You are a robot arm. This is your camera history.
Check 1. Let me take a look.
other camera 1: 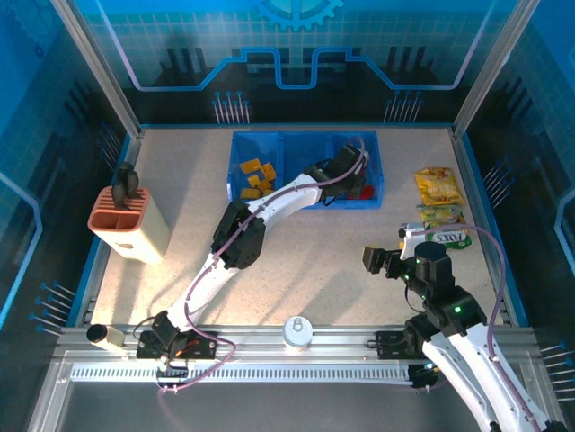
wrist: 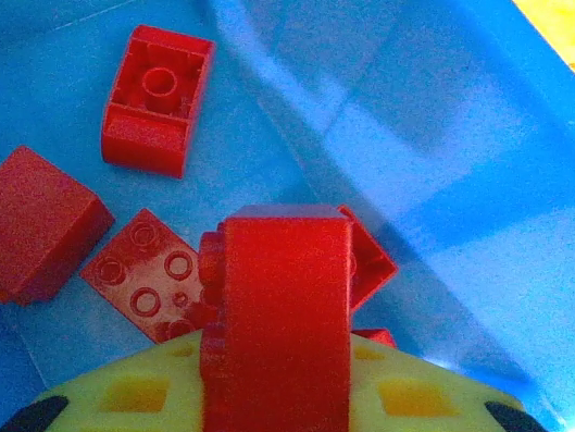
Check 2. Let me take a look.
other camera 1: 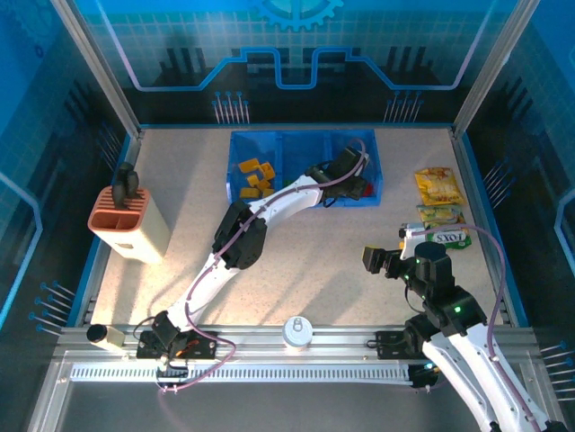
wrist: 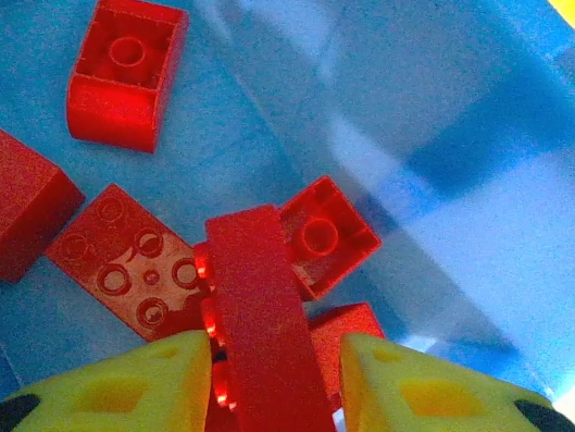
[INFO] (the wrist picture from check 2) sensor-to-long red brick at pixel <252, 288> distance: 95 mm
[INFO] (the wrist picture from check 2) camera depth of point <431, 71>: 92 mm
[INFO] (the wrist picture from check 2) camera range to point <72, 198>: 132 mm
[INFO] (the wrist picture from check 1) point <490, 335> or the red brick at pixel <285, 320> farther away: Point <490, 335>
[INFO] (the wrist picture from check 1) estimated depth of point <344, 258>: 64 mm
